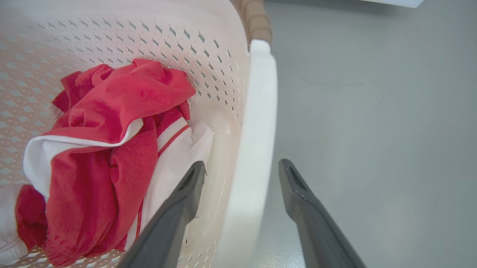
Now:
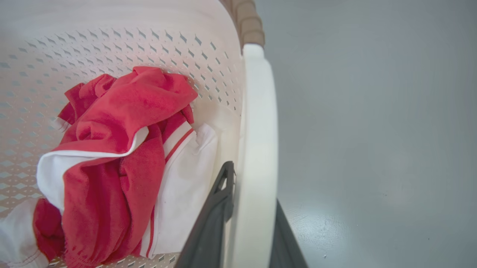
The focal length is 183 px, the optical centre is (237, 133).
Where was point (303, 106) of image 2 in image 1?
out of view
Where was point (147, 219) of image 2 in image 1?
moved
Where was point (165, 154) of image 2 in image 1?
moved
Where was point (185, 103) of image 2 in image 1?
moved
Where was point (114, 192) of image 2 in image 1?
moved
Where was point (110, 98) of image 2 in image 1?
moved
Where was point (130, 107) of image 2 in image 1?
moved
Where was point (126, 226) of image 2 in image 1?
moved
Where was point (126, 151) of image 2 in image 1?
moved
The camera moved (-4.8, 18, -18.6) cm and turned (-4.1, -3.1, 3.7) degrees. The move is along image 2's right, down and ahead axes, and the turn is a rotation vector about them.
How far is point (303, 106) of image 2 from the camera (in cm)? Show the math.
In image 1: out of view, so can't triangulate
Depth by eye ≈ 31.9 cm
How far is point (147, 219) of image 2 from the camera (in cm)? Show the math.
In image 1: it moved, so can't triangulate
Depth by eye ≈ 13.4 cm
